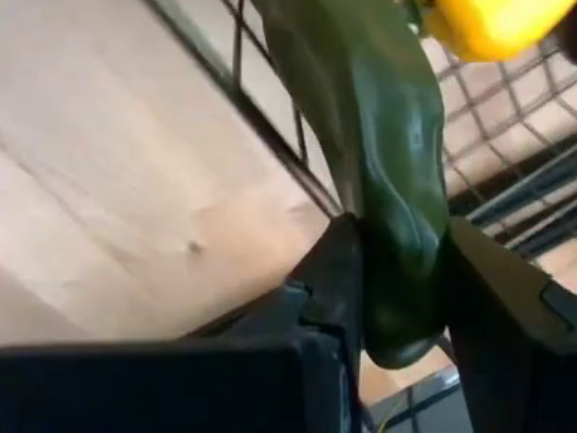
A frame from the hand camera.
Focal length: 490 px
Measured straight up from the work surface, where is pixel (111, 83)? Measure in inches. 0.0 inches
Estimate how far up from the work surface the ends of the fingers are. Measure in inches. 5.9 inches
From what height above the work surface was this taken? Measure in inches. 9.0 inches
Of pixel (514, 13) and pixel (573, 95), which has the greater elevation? pixel (514, 13)
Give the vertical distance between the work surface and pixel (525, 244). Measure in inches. 0.6 inches
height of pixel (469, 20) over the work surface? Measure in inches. 2.6 inches
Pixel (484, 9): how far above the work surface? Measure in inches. 2.7 inches
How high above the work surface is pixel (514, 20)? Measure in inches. 2.8 inches
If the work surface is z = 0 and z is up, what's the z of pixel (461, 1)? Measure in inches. 2.5 inches
